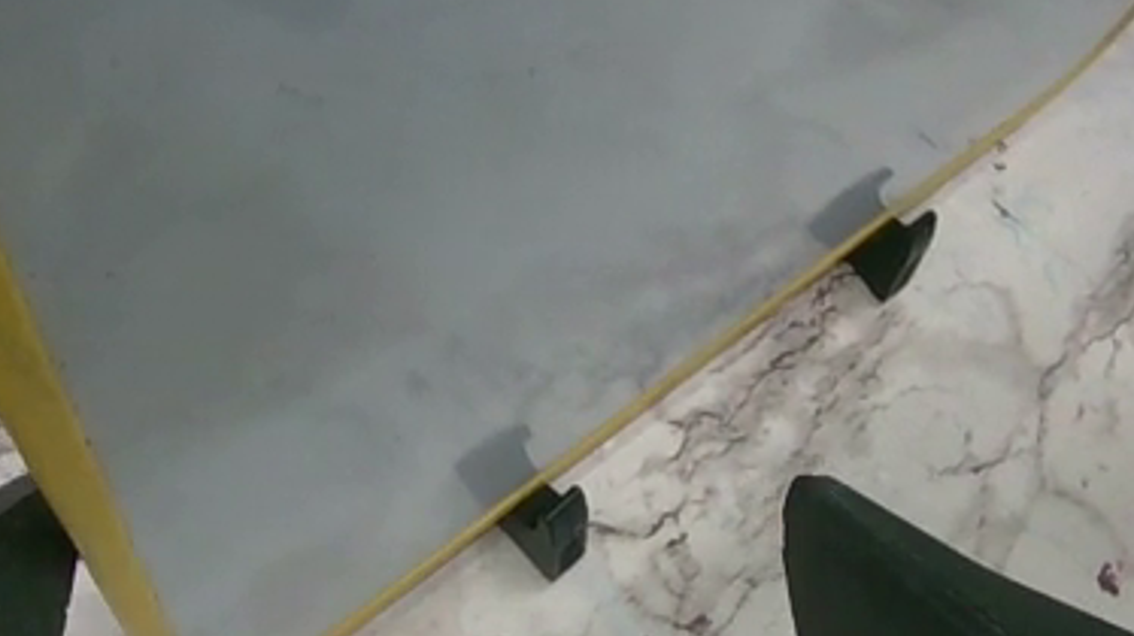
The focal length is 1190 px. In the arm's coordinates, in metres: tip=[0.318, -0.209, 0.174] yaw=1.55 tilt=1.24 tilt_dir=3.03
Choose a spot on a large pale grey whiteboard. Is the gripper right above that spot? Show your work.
Large pale grey whiteboard: pixel (422, 4)
Where the gripper would land: (325, 612)
Error right in the image ≈ -0.014 m, ignoring height (the point only appears right of the landing spot because of the viewpoint)
Error up in the image ≈ 0.032 m
Image right, in the arm's axes = (cos(yaw), sin(yaw)) = (cos(1.55), sin(1.55)) = (0.021, 1.000)
Image up, in the arm's axes = (-sin(yaw), cos(yaw)) = (-1.000, 0.021)
Move = error right * image right + error up * image up = -0.014 * (0.021, 1.000) + 0.032 * (-1.000, 0.021) = (-0.032, -0.013) m
Goal = tip + move = (0.318, -0.209) + (-0.032, -0.013) = (0.286, -0.222) m
Length of the move = sqrt((-0.032)^2 + (-0.013)^2) = 0.035 m
Lined up (within 0.02 m)? 0.035 >= 0.02, so no
